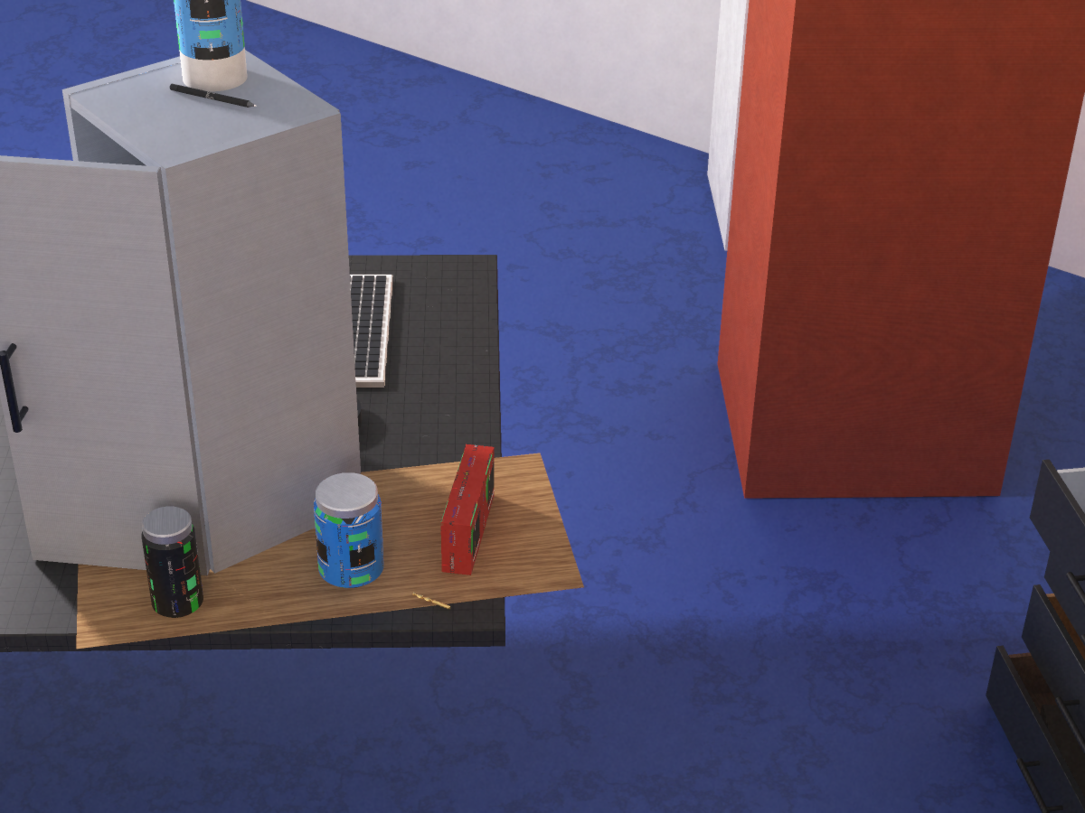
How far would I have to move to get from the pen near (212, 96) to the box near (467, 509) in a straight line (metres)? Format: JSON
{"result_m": 0.60}

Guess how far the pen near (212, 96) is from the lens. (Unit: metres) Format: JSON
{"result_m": 2.06}

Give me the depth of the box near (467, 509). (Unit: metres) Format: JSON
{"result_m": 2.24}

